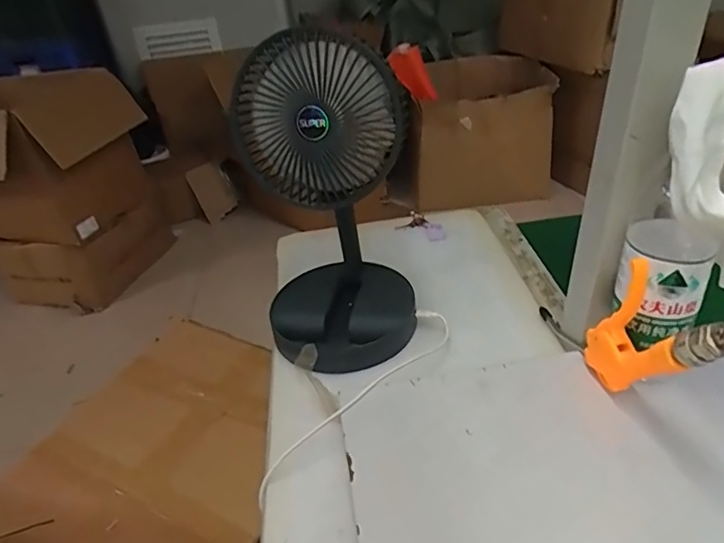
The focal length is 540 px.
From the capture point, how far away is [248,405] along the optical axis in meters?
0.827

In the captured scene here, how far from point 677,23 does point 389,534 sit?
15.99 inches

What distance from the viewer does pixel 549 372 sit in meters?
0.490

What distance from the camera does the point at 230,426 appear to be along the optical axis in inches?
31.40

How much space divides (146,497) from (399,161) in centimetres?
191.7

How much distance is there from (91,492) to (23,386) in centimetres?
103.4

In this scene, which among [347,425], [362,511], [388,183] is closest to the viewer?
[362,511]

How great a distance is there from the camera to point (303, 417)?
0.492 meters

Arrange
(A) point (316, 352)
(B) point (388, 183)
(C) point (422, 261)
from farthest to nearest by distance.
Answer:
(B) point (388, 183)
(C) point (422, 261)
(A) point (316, 352)

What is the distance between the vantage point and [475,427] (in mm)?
460

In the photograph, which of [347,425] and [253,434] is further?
[253,434]

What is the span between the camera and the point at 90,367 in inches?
64.31

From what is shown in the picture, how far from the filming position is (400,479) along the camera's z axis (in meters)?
0.429

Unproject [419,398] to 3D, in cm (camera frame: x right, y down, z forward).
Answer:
(5.2, 11.4, 48.6)

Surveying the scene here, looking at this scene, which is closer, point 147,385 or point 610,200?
point 610,200

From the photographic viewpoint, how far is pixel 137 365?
2.818 ft

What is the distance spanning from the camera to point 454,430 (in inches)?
18.07

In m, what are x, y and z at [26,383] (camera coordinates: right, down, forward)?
(-0.954, 0.319, 1.543)

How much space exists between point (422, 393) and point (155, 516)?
432mm

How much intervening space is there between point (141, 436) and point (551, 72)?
203.8 centimetres

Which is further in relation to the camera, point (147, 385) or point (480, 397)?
point (147, 385)

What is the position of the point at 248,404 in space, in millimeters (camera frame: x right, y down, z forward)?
(-174, 203, 828)

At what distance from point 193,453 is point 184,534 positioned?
10.3 cm
